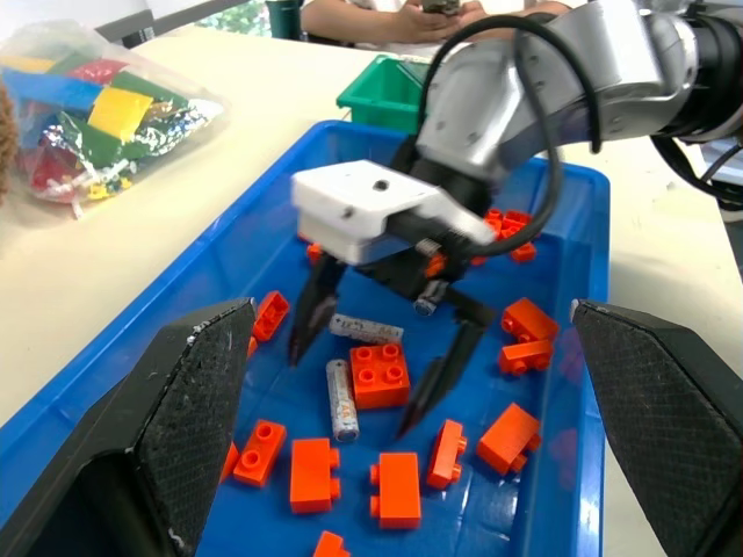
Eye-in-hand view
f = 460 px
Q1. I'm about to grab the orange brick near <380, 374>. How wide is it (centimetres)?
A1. 3.1 cm.

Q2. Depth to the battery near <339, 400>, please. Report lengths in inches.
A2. 9.6 in.

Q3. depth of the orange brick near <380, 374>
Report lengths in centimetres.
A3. 25.5 cm.

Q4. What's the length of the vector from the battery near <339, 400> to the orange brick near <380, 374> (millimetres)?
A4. 27 mm.

